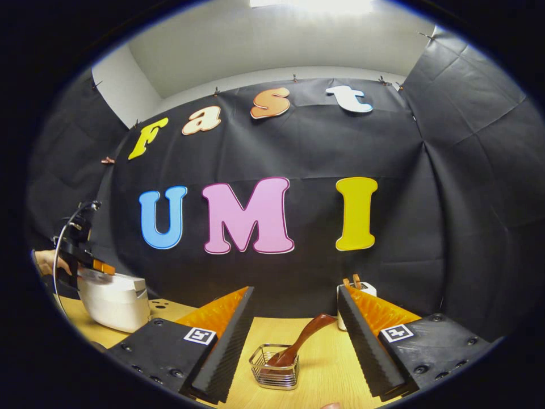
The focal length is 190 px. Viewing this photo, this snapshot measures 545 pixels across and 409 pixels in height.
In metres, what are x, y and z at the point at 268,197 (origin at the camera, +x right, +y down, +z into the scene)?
(-0.014, -0.030, 0.669)

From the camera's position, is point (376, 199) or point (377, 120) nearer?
point (376, 199)

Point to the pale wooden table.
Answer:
(323,363)

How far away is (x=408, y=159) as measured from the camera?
581 millimetres

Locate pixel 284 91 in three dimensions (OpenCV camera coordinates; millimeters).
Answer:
(46, -744, 862)

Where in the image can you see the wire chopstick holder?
(273, 376)

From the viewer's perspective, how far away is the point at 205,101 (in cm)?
92.3

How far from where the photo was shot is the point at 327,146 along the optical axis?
67.8cm

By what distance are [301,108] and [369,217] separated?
66.4 centimetres

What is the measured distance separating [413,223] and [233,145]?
0.828 metres

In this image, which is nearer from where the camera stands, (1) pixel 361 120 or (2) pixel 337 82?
(1) pixel 361 120

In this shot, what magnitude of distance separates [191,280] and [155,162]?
0.688 meters

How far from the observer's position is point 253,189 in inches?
27.04

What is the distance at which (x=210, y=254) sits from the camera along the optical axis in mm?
678

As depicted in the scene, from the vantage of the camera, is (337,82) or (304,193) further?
(337,82)

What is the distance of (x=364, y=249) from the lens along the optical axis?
1.962 feet

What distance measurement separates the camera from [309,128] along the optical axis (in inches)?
28.54

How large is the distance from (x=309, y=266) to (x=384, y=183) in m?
0.458

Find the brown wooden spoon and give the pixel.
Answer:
(296, 345)

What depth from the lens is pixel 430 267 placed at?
45.7cm
